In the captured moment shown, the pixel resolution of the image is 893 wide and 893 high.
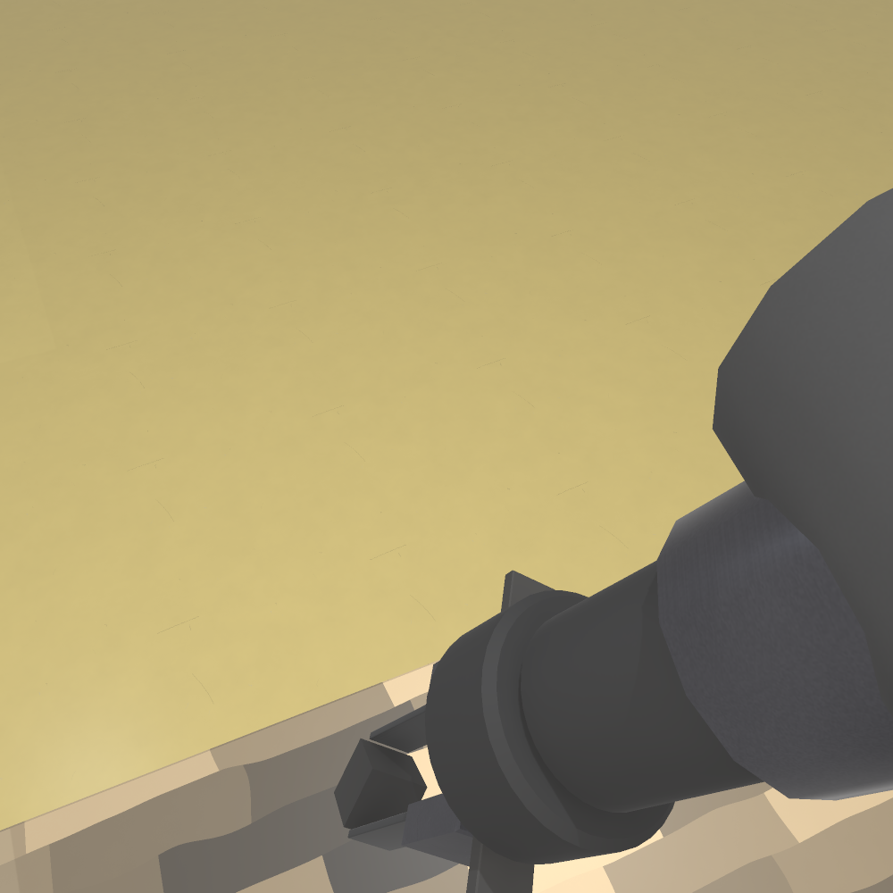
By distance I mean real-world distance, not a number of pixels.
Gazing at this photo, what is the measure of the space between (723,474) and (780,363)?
152.3 cm

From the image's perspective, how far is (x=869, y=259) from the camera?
130 mm

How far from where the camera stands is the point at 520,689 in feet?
0.717

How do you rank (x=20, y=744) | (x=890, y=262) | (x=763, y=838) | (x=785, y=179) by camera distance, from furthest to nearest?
(x=785, y=179), (x=20, y=744), (x=763, y=838), (x=890, y=262)

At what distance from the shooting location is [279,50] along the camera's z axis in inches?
113.26

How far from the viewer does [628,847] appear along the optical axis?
0.214m

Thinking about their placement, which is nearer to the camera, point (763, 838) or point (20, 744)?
point (763, 838)

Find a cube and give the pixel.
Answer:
[377,785]

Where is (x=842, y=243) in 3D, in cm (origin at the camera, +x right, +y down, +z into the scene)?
(6.9, -3.5, 13.4)

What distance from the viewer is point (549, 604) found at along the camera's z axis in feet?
0.789

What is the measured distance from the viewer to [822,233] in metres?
2.114

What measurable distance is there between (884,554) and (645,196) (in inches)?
90.56

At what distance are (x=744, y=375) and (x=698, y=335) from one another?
180.2cm

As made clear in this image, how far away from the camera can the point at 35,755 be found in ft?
3.995

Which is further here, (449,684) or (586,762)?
(449,684)

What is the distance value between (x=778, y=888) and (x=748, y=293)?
67.48 inches

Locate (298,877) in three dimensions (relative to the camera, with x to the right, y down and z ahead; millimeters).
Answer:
(-92, 267, 476)

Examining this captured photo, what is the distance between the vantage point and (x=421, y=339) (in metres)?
1.842
